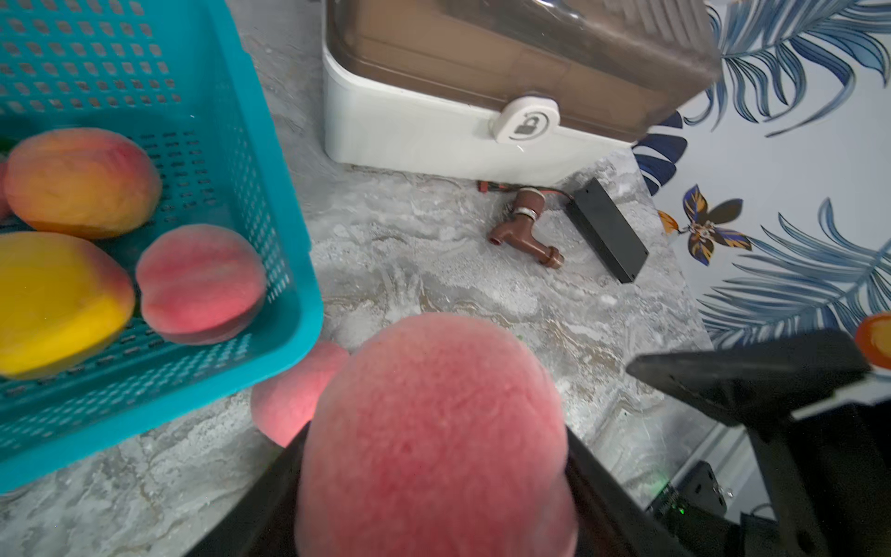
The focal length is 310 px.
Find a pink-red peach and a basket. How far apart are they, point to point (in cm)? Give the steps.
Pink-red peach: at (199, 268), depth ≈ 20.7 cm
Basket: at (144, 70), depth ≈ 24.0 cm
Difference across the image ≈ 15.8 cm
Depth difference = 24.0 - 20.7 = 3.3 cm
Distance = √(difference across the image² + depth difference²) = √(15.8² + 3.3²) = 16.1 cm
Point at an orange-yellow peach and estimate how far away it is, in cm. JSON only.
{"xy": [81, 182], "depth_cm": 19.4}
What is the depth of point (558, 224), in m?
0.45
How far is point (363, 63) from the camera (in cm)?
20.8
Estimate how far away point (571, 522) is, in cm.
7.1
